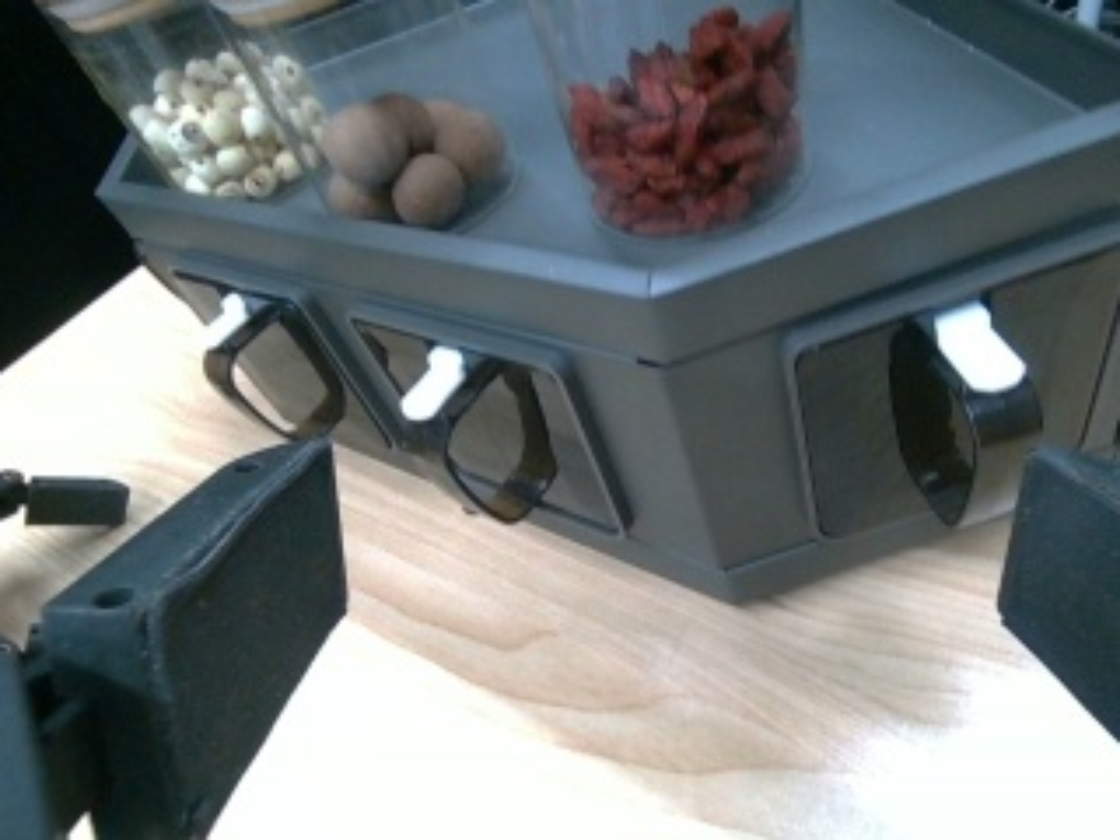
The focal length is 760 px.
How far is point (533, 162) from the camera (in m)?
0.251
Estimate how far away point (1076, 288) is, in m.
0.175
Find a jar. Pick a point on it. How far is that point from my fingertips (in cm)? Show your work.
Where the fingertips would meet: at (664, 464), depth ≈ 11.2 cm
Jar: at (673, 75), depth ≈ 17.1 cm
Ahead = object depth - fingertip depth = 17.1 - 11.2 = 5.9 cm
Right of the fingertips ≈ 0.7 cm
Down from the fingertips ≈ -8.4 cm
Total distance = √(ahead² + right² + down²) = √(5.9² + 0.7² + (-8.4)²) = 10.3 cm
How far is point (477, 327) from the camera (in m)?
0.205
